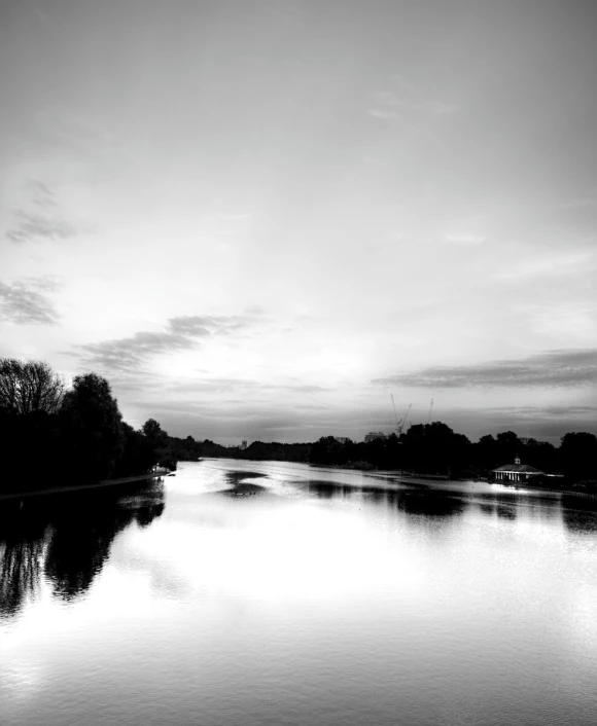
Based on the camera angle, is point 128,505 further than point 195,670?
Yes

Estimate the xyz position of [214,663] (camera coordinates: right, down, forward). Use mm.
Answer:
(-2742, 9839, 18500)

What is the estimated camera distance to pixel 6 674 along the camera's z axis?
1683cm

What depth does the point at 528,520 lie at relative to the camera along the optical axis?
2657 inches

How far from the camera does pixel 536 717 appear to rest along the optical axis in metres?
15.4

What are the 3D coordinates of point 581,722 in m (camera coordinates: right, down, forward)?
(7.54, 9.60, 15.10)

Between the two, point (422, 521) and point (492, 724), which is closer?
point (492, 724)

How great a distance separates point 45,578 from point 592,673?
962 inches

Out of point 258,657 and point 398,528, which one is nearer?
point 258,657

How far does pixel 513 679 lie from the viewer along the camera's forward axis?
18.2m

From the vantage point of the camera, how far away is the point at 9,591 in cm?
2561

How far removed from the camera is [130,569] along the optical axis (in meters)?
32.1

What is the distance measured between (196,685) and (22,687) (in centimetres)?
487

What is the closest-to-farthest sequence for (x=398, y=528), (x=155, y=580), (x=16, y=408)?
1. (x=155, y=580)
2. (x=398, y=528)
3. (x=16, y=408)

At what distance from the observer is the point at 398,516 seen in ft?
216

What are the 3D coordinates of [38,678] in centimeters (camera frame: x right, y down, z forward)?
(-769, 933, 1675)

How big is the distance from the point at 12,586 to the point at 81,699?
523 inches

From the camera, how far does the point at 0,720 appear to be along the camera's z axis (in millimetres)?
14016

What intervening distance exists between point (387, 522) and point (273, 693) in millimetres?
44716

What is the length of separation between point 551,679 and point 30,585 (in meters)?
22.5

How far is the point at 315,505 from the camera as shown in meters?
78.9

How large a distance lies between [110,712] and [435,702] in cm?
895

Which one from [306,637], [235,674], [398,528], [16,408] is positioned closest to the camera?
[235,674]
